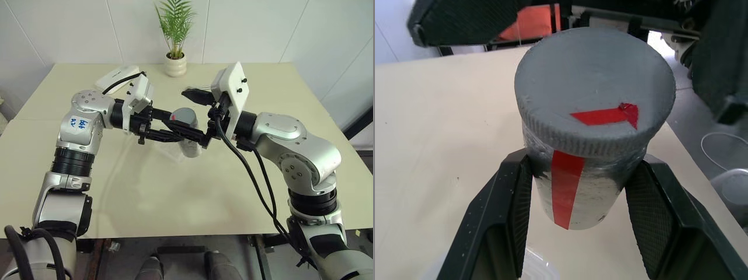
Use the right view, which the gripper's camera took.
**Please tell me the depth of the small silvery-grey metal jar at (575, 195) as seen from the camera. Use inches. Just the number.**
3.2

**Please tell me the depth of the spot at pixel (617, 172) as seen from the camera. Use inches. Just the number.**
2.8

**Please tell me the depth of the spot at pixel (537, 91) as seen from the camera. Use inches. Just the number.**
2.5

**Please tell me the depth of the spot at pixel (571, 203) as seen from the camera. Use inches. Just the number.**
3.5

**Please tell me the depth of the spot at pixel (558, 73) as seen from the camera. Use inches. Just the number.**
2.6

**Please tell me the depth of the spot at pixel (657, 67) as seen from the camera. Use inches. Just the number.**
2.7

